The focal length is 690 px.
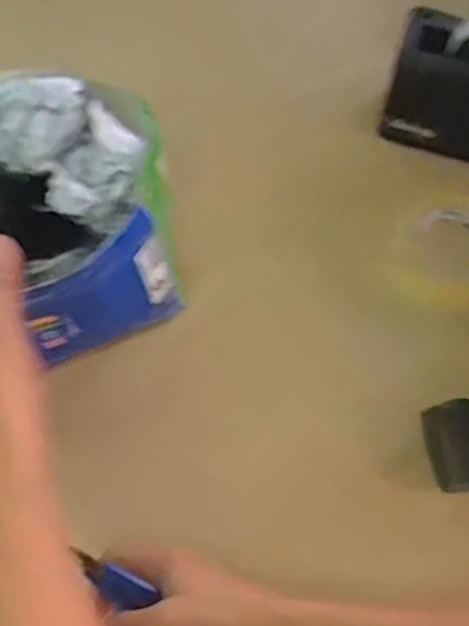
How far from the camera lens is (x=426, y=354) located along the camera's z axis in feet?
1.929

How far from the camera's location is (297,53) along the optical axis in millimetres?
774

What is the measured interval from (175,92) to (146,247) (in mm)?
447

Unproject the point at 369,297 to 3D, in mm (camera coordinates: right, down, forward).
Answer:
(119, -12, 609)

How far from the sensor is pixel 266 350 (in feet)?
2.212

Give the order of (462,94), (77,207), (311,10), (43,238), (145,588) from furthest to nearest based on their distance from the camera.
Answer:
(311,10), (462,94), (43,238), (77,207), (145,588)

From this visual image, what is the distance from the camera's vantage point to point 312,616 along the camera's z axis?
1.289 ft

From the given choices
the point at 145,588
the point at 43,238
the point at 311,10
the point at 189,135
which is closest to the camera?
the point at 145,588

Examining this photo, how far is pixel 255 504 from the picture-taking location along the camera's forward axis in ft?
2.337

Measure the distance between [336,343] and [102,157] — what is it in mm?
254

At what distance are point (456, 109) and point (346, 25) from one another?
0.470 ft

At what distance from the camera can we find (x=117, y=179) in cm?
51.4

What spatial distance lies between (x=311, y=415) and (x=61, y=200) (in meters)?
0.303

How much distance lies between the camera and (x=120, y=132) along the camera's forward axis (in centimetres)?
51.4

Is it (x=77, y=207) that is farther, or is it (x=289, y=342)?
(x=289, y=342)

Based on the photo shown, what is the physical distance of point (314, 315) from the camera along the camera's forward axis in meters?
0.636

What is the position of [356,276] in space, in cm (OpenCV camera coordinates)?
(10.8, -3.0, 61.3)

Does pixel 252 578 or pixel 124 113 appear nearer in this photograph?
pixel 124 113

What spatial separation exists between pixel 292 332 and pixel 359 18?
0.313 meters

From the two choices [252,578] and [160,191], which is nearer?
[160,191]

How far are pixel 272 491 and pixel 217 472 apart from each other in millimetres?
70

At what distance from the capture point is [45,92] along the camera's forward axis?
0.526 meters

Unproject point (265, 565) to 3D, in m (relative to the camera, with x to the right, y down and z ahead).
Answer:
(0.033, 0.264, 0.694)
